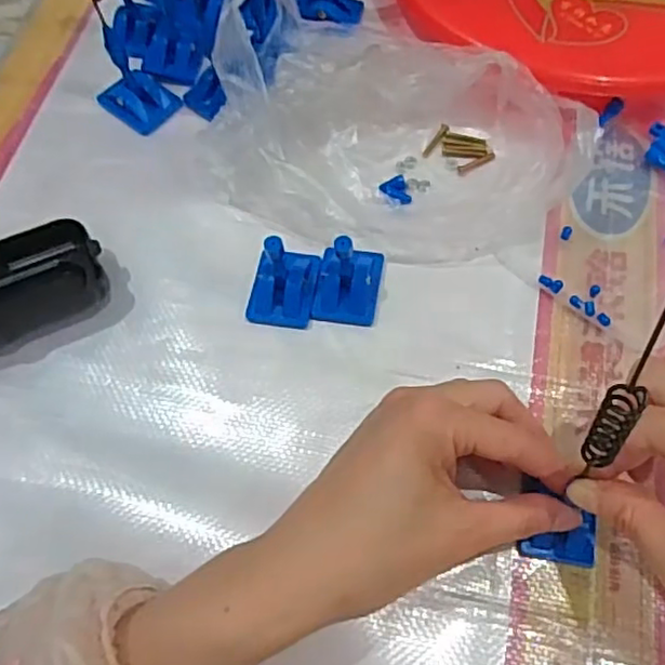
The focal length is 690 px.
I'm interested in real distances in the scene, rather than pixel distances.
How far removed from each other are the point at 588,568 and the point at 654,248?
0.184 meters

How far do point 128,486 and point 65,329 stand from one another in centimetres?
9.9

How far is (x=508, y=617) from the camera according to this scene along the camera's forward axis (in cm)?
30.7

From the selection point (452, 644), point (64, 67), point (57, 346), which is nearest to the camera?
point (452, 644)

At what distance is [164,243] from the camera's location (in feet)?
1.346

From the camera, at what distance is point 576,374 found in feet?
1.150

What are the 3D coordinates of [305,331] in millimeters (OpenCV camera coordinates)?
(-13, -1, 380)

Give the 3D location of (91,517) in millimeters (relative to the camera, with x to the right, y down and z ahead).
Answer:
(-110, 86, 343)

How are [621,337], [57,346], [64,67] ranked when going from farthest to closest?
[64,67] → [57,346] → [621,337]

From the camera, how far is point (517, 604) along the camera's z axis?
1.014ft

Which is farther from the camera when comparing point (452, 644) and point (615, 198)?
point (615, 198)

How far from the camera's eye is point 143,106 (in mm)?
448

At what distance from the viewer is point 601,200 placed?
1.290ft

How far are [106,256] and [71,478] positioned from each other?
0.123 metres

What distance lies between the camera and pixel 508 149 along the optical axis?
0.415 m

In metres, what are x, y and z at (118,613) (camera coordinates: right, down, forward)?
(-0.079, 0.105, 0.277)

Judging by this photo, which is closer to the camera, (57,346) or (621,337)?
(621,337)

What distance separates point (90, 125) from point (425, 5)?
226 mm

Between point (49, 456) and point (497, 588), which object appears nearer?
point (497, 588)

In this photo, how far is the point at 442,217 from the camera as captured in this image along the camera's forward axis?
0.383m

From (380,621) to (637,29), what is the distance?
1.348 ft

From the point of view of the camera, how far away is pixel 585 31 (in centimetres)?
44.9

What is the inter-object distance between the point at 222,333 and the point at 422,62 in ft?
0.647
